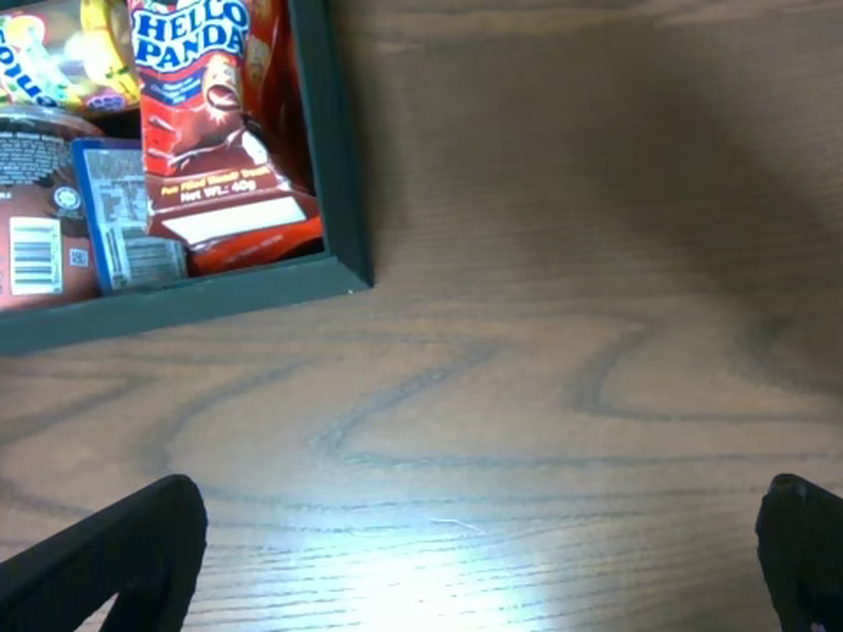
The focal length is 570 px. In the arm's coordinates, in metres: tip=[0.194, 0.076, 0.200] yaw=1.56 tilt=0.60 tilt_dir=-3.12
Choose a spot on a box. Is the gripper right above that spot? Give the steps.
Box: pixel (322, 274)
Going straight down, the gripper lands at: (491, 447)
Gap right in the picture ~ -0.078 m
Gap up in the picture ~ 0.081 m
Picture right, in the arm's axes = (cos(yaw), sin(yaw)) = (cos(1.56), sin(1.56)) = (0.011, 1.000)
Picture up, in the arm's axes = (-sin(yaw), cos(yaw)) = (-1.000, 0.011)
Move = gap right * picture right + gap up * picture up = -0.078 * (0.011, 1.000) + 0.081 * (-1.000, 0.011) = (-0.082, -0.077) m
New position = tip + move = (0.194, 0.076) + (-0.082, -0.077) = (0.112, -0.001) m
Length of the move = sqrt((-0.082)**2 + (-0.077)**2) = 0.112 m
Lined up (within 0.02 m)? 0.112 >= 0.02, so no
